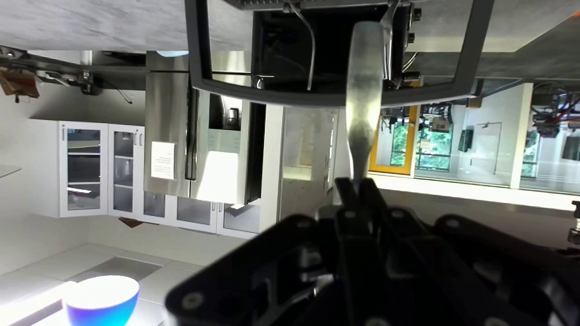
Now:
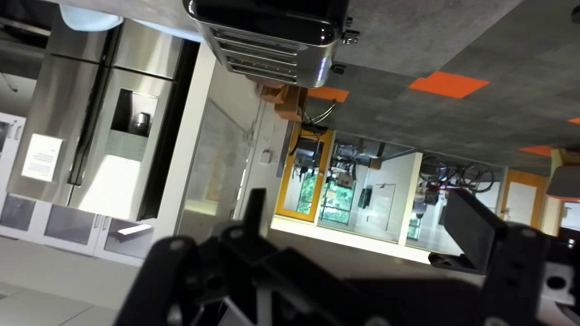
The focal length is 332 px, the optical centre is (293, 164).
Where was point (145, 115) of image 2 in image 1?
[234, 110]
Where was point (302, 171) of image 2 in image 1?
[391, 122]
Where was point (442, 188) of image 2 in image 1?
[563, 119]
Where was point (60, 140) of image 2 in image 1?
[172, 144]
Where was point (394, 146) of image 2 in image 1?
[495, 80]
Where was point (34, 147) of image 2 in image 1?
[155, 152]
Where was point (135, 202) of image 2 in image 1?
[240, 188]
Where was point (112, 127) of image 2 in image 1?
[210, 127]
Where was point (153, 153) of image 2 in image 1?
[247, 144]
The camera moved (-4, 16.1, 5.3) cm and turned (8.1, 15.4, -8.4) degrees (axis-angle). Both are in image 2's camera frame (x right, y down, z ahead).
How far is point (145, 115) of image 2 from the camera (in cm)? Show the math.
In image 1: (234, 110)
Lens distortion: small
With the camera's turn undone = (234, 110) rotated by (-8.1, -15.4, 8.4) degrees = (143, 139)
Parallax in y = 139 - 115 = 24 px
Pixels from centre = 139 - 164 = -25 px
Depth = (focal length * move down - pixels from centre * move ahead) / parallax = (332 * 16.1 - (-25) * 5.3) / 24 = (5345.2 - (-132.5)) / 24 = 5477.7 / 24 = 228.2 cm
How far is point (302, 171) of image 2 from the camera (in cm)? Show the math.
In image 1: (391, 122)
Lens distortion: small
With the camera's turn undone = (391, 122) rotated by (-8.1, -15.4, 8.4) degrees = (300, 178)
Parallax in y = 178 - 171 = 7 px, too small to triangulate
Estimated depth ~ 640.9 cm
